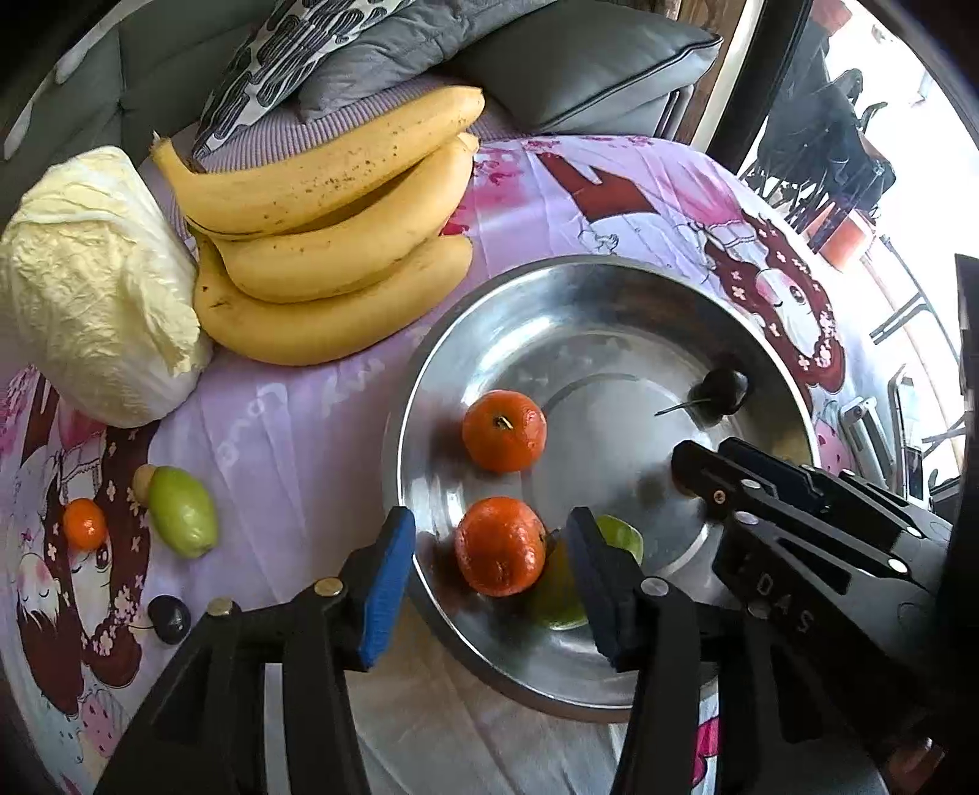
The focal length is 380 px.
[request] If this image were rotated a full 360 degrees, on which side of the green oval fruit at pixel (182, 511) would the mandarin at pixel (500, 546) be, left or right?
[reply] right
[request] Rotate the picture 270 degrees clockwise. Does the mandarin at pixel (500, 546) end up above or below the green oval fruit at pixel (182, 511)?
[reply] above
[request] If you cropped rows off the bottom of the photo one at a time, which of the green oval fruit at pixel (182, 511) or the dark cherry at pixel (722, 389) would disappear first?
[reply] the green oval fruit
